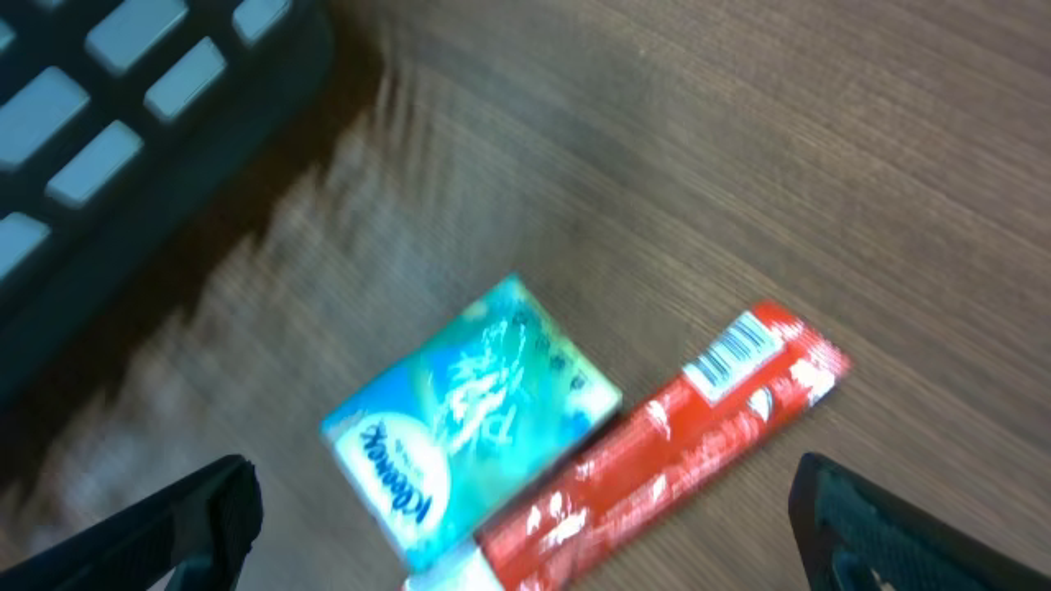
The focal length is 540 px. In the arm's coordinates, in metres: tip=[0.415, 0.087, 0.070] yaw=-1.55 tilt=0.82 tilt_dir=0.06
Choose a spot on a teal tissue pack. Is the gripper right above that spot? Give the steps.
Teal tissue pack: at (480, 409)
Where the gripper would land: (531, 490)
Error right in the image ≈ -0.014 m
Error up in the image ≈ 0.020 m
Image right, in the arm's axes = (cos(yaw), sin(yaw)) = (cos(-1.55), sin(-1.55)) = (0.021, -1.000)
Image up, in the arm's axes = (-sin(yaw), cos(yaw)) = (1.000, 0.021)
Move = error right × image right + error up × image up = -0.014 × (0.021, -1.000) + 0.020 × (1.000, 0.021) = (0.020, 0.014) m
New position = tip + move = (0.415, 0.087) + (0.020, 0.014) = (0.435, 0.101) m
Distance to move = √(0.020² + 0.014²) = 0.024 m
Lined up (within 0.02 m)? 0.024 ≥ 0.02, so no
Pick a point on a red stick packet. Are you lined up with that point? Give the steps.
Red stick packet: at (743, 391)
Where the gripper would land: (531, 490)
Error right in the image ≈ 0.066 m
Error up in the image ≈ 0.030 m
Image right, in the arm's axes = (cos(yaw), sin(yaw)) = (cos(-1.55), sin(-1.55)) = (0.021, -1.000)
Image up, in the arm's axes = (-sin(yaw), cos(yaw)) = (1.000, 0.021)
Move = error right × image right + error up × image up = 0.066 × (0.021, -1.000) + 0.030 × (1.000, 0.021) = (0.031, -0.065) m
New position = tip + move = (0.415, 0.087) + (0.031, -0.065) = (0.446, 0.022) m
Distance to move = √(0.031² + (-0.065)²) = 0.072 m
Lined up (within 0.02 m)? 0.072 ≥ 0.02, so no
